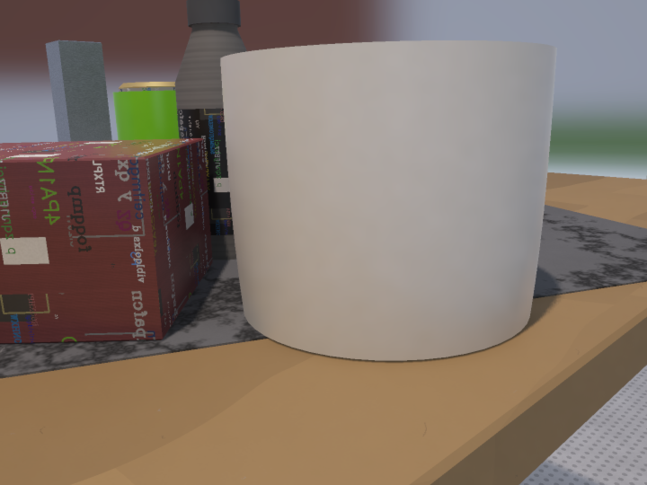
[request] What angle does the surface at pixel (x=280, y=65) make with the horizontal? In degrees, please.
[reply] 90 degrees
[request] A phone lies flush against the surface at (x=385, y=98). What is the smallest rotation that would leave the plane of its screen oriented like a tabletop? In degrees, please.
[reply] 90 degrees
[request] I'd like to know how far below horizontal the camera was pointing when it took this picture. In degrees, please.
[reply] 14 degrees
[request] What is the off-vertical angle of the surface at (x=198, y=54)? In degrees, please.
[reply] 22 degrees
